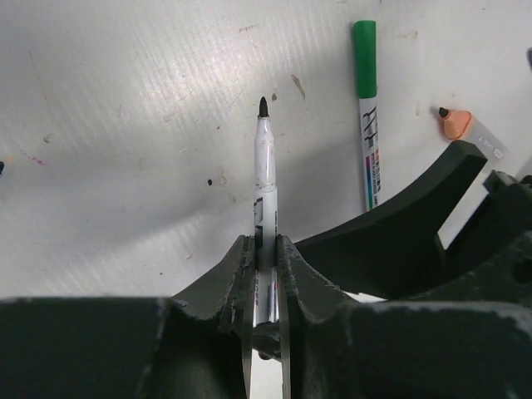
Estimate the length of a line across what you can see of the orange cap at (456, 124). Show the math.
Actual span ≈ 2.0 cm
Opposite edges: (443, 123), (470, 126)
Span in the image = √((470 − 443)² + (126 − 123)²) = 27 px
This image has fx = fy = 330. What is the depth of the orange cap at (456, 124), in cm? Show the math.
Distance = focal length × actual span ÷ span in the image = 330 × 2.0 ÷ 27 = 24.4 cm
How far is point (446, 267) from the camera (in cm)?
15.5
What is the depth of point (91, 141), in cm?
14.6
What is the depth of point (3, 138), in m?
0.13
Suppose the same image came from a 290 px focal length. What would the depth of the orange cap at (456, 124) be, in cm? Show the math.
Distance = focal length × actual span ÷ span in the image = 290 × 2.0 ÷ 27 = 21.5 cm
